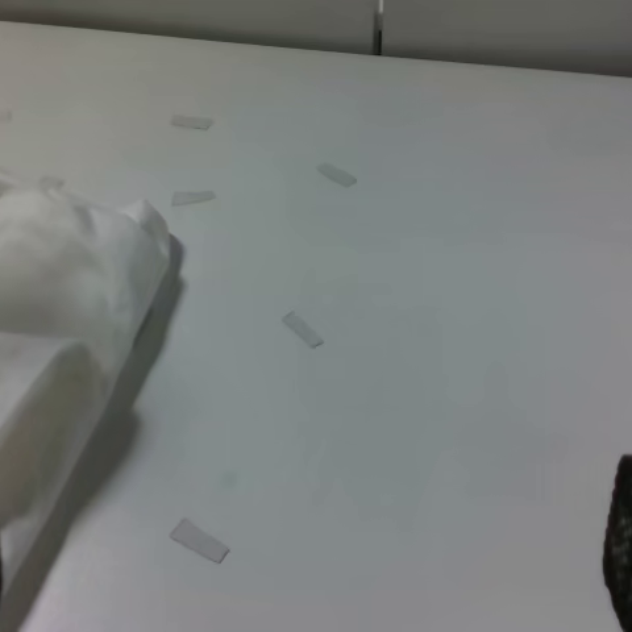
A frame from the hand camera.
To be in line with the white fabric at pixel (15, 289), the fingertips should slide 14.4 cm to the left.
The forward distance from the fingertips along the gripper's pointing direction to the white fabric is 31.4 cm.
